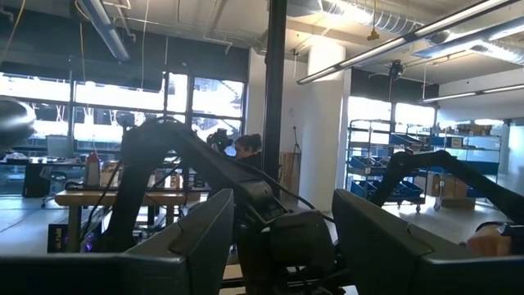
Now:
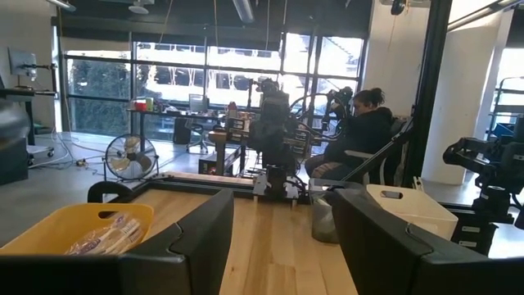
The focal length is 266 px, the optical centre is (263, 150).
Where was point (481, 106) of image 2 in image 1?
[340, 143]
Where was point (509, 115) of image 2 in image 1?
[360, 150]
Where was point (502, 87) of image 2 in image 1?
[351, 127]
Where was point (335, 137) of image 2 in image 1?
hidden
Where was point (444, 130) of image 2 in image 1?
[316, 163]
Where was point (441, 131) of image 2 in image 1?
[314, 164]
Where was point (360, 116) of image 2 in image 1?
[241, 159]
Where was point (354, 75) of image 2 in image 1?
[238, 115]
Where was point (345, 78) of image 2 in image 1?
[229, 118]
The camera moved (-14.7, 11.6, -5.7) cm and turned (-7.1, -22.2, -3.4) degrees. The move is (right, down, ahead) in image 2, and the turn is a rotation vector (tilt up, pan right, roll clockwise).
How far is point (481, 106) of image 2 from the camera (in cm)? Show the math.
In image 1: (340, 143)
Lens distortion: small
With the camera's turn undone = (340, 143) rotated by (7.1, 22.2, 3.4) degrees = (477, 113)
Shift in y = 113 - 106 = 7 px, too small to triangulate
Estimated depth: about 366.9 cm
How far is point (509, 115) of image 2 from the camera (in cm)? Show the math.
In image 1: (360, 150)
Lens distortion: small
With the camera's turn undone = (360, 150) rotated by (7.1, 22.2, 3.4) degrees = (507, 123)
Shift in y = 123 - 115 = 8 px, too small to triangulate
Estimated depth: about 377.5 cm
